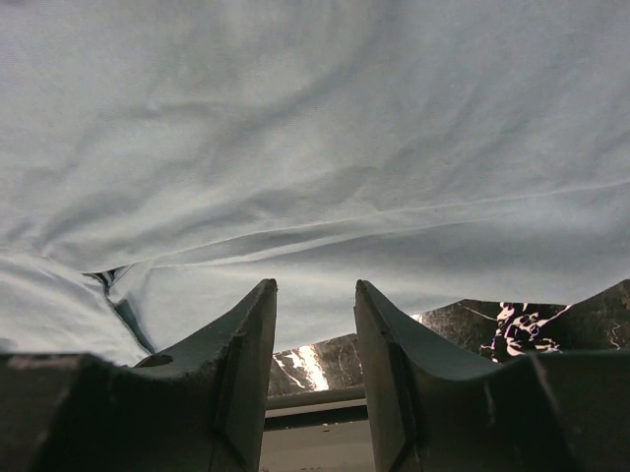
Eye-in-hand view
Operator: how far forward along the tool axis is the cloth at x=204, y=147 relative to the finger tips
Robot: 84mm forward.
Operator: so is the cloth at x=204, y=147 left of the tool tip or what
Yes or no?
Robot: Yes
